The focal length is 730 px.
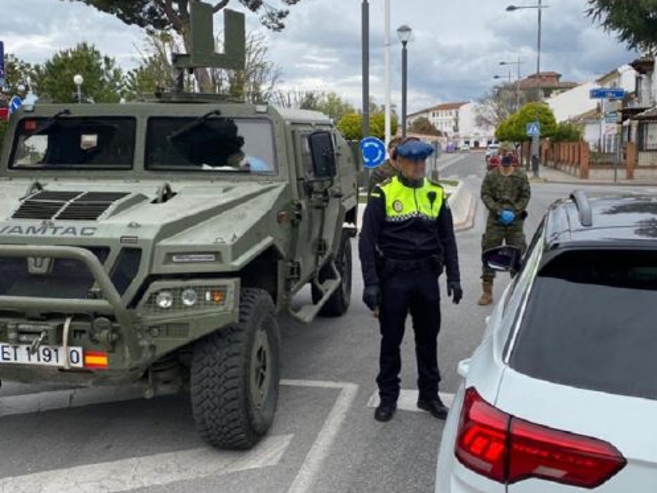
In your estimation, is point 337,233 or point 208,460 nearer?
point 208,460

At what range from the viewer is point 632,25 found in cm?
2171

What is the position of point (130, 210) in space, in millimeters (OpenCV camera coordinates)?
(-1113, -201, 4117)

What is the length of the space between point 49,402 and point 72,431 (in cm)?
61

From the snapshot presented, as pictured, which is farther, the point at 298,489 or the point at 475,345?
the point at 475,345

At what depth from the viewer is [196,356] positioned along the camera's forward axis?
392 centimetres

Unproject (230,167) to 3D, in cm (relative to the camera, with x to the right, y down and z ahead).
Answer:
(-68, -56, 511)

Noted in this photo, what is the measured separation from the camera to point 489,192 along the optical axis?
7.96m

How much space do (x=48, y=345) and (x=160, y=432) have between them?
1.06 meters

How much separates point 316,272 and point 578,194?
3.43 metres

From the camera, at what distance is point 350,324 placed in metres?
7.12

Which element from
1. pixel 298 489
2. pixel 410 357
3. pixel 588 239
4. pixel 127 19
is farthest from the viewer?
pixel 127 19

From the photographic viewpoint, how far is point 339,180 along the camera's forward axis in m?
6.88

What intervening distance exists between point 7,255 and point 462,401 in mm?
2589

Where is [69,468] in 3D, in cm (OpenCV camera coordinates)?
(-140, 120, 399)

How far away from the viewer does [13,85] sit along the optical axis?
97.8 feet

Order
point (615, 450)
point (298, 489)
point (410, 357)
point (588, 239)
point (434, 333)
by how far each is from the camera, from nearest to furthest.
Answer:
point (615, 450)
point (588, 239)
point (298, 489)
point (434, 333)
point (410, 357)

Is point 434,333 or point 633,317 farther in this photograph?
point 434,333

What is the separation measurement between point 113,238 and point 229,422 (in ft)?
3.73

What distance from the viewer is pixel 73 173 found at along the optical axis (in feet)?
16.9

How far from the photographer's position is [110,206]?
4.11 meters

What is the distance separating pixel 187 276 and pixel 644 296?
2.49 m

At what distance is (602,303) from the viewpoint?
1.90 m
